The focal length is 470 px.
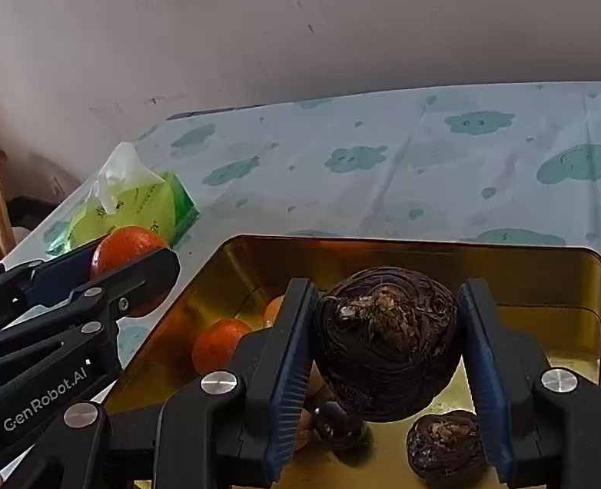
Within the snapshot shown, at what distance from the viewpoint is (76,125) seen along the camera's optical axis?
1427 millimetres

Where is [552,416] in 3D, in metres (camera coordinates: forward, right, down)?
(0.066, 0.039, 0.030)

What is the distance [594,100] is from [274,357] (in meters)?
0.43

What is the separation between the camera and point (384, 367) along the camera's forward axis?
103 millimetres

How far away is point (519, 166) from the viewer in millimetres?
345

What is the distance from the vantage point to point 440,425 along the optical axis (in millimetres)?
191

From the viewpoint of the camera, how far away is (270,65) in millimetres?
785

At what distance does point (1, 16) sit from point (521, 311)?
1850mm

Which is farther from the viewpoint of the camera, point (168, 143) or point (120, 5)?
point (120, 5)

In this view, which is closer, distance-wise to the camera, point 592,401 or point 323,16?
point 592,401

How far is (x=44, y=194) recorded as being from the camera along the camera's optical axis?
2.15m

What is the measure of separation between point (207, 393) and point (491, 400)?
50 mm

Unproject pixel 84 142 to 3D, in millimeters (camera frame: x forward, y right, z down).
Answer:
(1464, -746, -312)

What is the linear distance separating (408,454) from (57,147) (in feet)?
6.00

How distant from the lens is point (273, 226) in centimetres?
40.5

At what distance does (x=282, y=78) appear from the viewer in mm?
789

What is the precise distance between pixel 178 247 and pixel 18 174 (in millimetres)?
2386

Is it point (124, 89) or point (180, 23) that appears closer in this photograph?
point (180, 23)

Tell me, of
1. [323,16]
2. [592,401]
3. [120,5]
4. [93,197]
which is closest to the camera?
[592,401]

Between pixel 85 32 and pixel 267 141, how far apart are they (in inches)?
33.52

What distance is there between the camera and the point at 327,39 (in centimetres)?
68.3

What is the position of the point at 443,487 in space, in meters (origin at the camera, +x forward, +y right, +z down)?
(0.192, 0.059, 0.115)

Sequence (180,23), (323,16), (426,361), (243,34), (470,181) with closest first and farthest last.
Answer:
(426,361)
(470,181)
(323,16)
(243,34)
(180,23)
